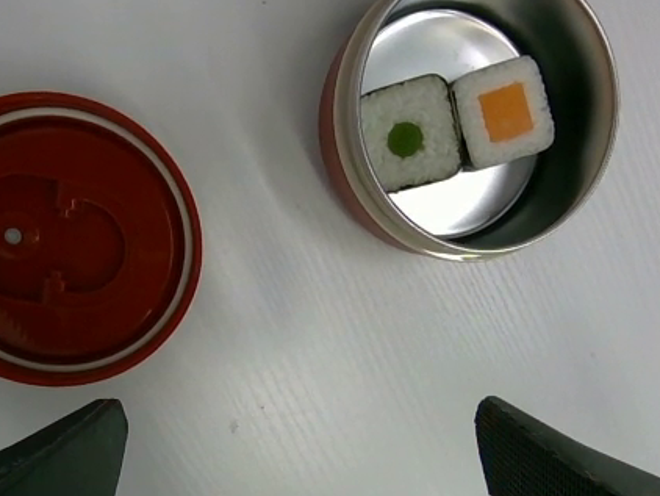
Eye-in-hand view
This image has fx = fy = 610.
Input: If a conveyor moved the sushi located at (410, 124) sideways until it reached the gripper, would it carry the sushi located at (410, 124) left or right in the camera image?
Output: Left
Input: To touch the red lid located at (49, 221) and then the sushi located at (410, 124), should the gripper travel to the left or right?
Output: Right
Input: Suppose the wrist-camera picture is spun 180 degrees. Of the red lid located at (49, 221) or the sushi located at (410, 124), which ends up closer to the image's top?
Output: The red lid
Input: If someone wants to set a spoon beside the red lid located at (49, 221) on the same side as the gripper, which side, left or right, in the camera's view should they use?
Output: Right
